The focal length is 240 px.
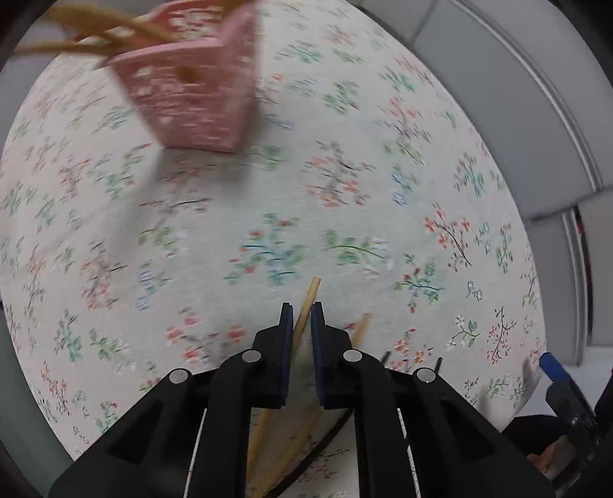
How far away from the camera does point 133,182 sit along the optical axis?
5.78 inches

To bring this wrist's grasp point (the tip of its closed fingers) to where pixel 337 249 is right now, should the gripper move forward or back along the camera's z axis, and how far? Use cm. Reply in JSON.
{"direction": "forward", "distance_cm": 2.2}

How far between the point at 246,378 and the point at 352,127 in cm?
18.7

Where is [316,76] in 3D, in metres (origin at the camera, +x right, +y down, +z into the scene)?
(0.012, -0.170, 0.179)

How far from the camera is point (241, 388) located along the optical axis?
57 mm

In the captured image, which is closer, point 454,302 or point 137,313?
point 137,313

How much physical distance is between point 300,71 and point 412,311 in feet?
0.764

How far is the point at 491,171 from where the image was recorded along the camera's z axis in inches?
7.12

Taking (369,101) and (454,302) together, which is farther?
(369,101)

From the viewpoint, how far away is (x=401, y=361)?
143 millimetres

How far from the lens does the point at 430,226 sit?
6.38 inches

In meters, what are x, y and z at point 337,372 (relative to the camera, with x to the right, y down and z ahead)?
(0.011, 0.039, 0.069)

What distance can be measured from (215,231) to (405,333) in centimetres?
14.7

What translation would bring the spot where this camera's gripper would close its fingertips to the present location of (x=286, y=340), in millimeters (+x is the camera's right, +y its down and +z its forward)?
(-6, -2, -46)

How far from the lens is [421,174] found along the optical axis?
16.9cm

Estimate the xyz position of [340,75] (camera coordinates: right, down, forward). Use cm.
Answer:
(3.7, -17.6, 18.2)

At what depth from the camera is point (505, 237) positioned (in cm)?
16.9

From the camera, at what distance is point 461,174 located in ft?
0.573

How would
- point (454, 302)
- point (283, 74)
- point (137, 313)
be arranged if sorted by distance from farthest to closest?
point (283, 74) > point (454, 302) > point (137, 313)

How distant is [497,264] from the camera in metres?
0.164

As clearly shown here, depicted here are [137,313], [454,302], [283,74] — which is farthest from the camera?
[283,74]

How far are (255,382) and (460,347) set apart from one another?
0.169 m

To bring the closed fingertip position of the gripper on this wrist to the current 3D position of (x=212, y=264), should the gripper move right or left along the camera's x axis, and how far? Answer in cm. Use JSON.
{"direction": "left", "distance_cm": 5.8}

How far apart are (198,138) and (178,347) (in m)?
0.144

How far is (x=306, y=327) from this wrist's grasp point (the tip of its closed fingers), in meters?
0.011

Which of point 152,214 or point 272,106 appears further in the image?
point 272,106

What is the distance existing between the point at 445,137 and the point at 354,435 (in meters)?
0.268
